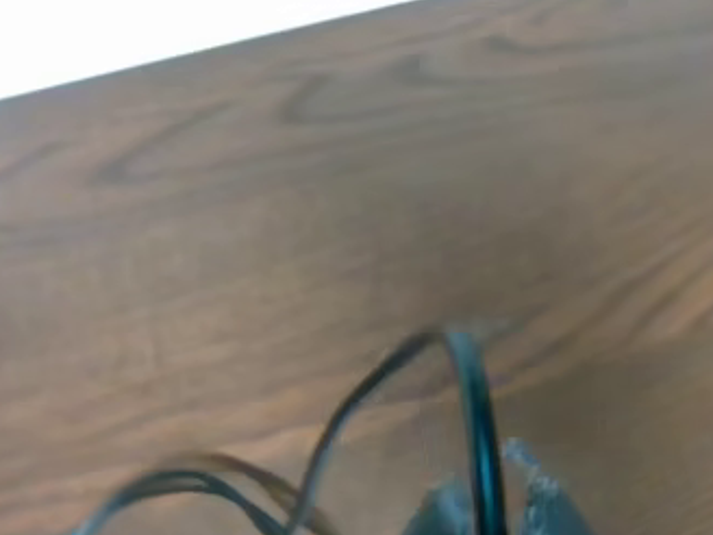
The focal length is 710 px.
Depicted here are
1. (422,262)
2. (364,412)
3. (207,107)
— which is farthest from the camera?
(207,107)

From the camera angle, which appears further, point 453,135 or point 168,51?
point 168,51

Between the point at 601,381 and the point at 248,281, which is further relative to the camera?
the point at 248,281

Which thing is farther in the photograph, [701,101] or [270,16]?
[270,16]

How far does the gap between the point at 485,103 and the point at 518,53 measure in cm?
5.9

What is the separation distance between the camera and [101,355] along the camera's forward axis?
455 mm

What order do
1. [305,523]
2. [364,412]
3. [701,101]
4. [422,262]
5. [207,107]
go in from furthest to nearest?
[207,107] → [701,101] → [422,262] → [364,412] → [305,523]

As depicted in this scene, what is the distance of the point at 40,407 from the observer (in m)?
0.44

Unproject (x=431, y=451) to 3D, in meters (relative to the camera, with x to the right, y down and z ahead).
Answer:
(0.043, 0.103, 0.389)

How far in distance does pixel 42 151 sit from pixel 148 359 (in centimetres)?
19.9

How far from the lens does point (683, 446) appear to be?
14.37 inches

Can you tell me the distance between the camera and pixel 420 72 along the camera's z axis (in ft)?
1.80

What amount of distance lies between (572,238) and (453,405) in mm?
140

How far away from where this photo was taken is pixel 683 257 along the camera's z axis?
42.9 cm

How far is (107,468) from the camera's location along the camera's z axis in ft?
1.36

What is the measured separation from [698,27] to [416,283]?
323mm

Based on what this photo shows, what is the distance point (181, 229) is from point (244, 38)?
18.3 centimetres

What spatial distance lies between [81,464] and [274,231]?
179 millimetres

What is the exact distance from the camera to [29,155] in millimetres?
552

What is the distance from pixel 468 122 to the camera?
1.688 feet

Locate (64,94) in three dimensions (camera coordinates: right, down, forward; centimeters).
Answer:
(-21.5, -12.9, 58.3)

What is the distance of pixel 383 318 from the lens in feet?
1.44

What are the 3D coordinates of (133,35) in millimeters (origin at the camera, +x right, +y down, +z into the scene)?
(-161, -171, 570)
